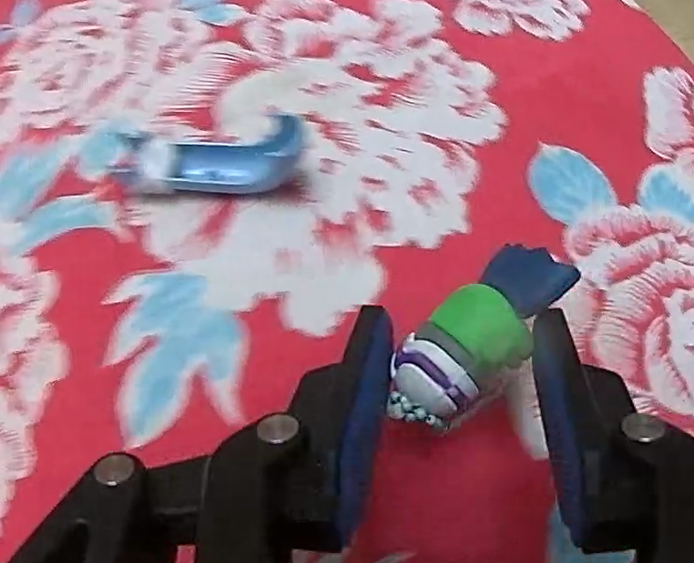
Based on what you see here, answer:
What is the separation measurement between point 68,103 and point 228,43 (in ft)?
0.267

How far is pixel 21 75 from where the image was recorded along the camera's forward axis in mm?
239

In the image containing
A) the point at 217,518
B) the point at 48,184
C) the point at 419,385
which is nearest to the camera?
the point at 217,518

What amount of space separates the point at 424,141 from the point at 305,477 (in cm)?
15.7

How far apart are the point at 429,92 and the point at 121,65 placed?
0.479ft

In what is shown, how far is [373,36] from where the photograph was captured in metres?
0.242

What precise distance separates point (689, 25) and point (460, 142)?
135.7 cm

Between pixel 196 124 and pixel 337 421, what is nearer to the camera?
pixel 337 421

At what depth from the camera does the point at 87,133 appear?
0.708 feet

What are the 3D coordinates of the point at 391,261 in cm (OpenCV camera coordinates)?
(1.4, -0.7, 18.2)

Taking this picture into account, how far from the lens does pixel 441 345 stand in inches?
4.44

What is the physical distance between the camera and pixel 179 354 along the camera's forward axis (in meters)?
0.169

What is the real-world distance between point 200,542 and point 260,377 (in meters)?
0.099

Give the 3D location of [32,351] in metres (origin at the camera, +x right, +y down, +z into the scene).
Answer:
(-0.108, 0.028, 0.169)

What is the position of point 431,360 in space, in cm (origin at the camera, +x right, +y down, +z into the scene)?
(1.7, 1.6, 11.3)

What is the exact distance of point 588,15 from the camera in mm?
252

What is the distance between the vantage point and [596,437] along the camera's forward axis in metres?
0.075

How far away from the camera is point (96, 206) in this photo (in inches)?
7.77

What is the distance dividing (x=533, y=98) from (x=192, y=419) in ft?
0.599

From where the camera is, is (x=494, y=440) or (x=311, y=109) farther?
(x=311, y=109)

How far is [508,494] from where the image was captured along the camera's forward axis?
5.66 inches

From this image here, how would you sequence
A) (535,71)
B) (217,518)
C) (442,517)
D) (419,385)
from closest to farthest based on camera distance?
(217,518) → (419,385) → (442,517) → (535,71)

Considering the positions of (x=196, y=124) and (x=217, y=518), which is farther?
(x=196, y=124)
